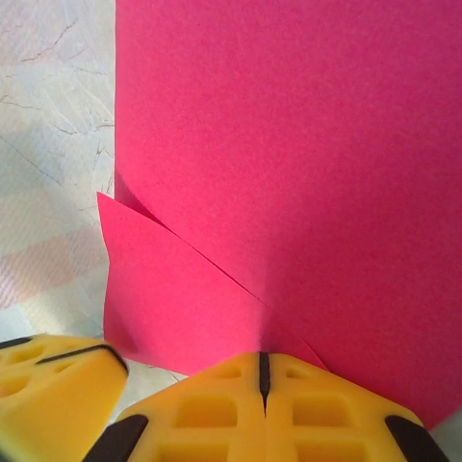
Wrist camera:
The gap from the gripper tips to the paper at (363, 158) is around 2.3 inches.
